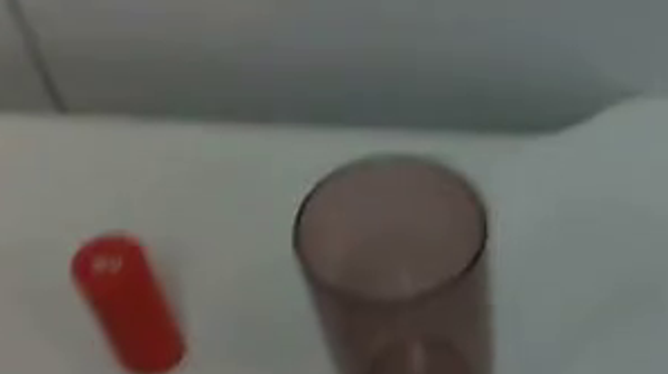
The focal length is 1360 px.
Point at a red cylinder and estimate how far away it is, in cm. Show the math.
Location: (113, 272)
Endpoints: (99, 320), (160, 290)
Span in pixels = sqrt((160 - 99)^2 + (320 - 290)^2) = 68 px
True span: about 2.6 cm
Distance = focal length * true span / span in pixels = 1360 * 2.6 / 68 = 52.0 cm
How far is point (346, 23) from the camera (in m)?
0.636
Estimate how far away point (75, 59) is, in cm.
67.4
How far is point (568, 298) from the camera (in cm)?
58.7
